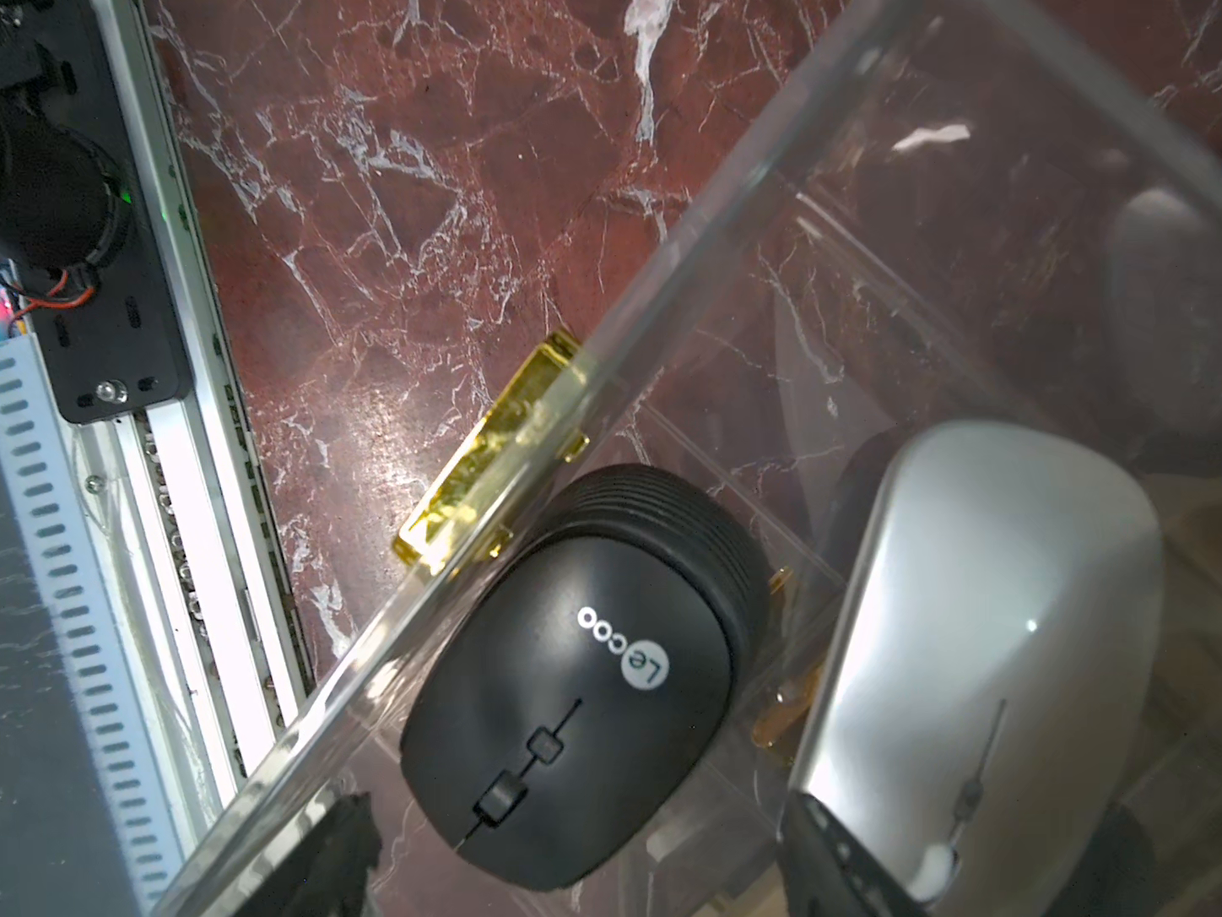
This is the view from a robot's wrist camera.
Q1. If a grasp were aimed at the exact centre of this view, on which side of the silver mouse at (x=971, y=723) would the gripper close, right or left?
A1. Left.

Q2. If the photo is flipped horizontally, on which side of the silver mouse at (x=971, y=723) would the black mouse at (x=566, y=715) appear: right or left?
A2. Right.

